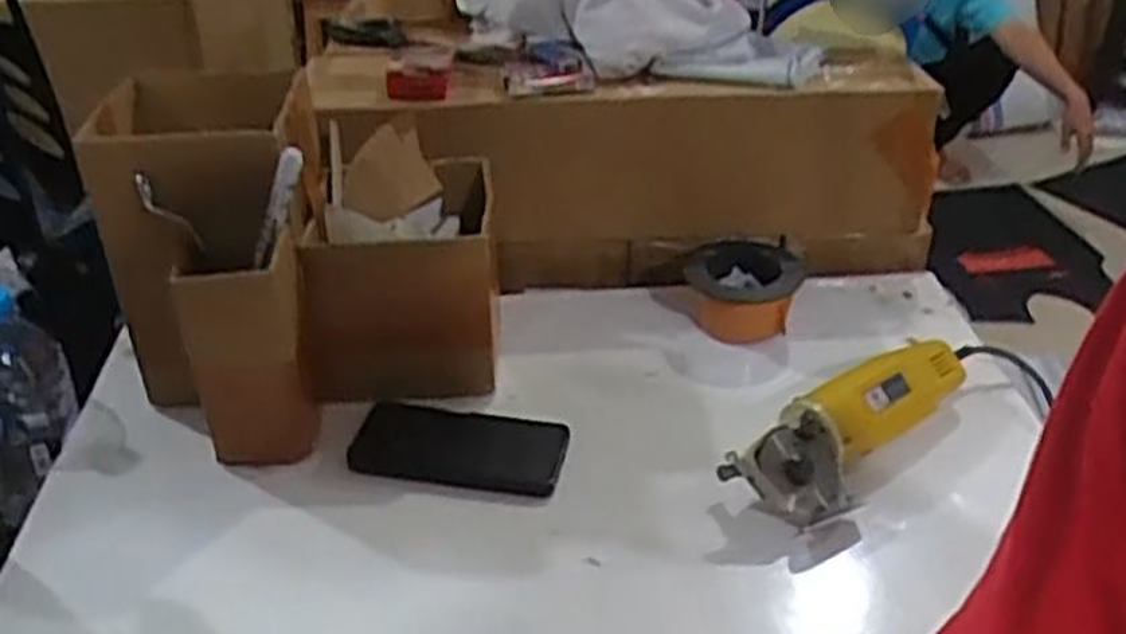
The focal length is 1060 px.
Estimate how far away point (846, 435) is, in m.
0.794
